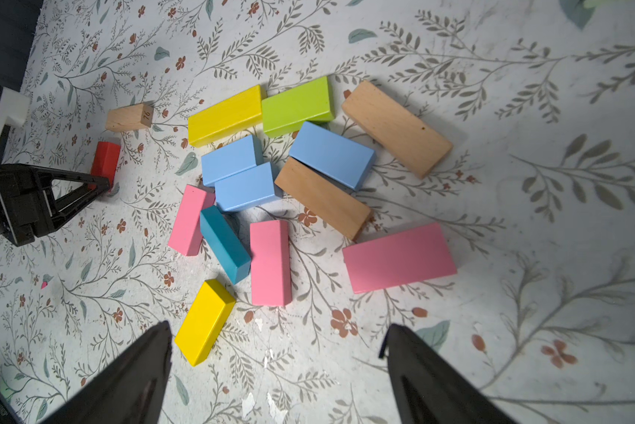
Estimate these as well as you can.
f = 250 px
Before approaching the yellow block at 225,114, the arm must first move 5.6 cm left and 4.6 cm up.
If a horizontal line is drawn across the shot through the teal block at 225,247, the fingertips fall below it.
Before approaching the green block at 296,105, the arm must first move 1.1 cm right and 5.8 cm up.
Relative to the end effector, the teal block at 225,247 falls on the left.
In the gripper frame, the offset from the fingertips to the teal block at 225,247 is 4.6 cm left, 3.5 cm down and 9.9 cm forward.
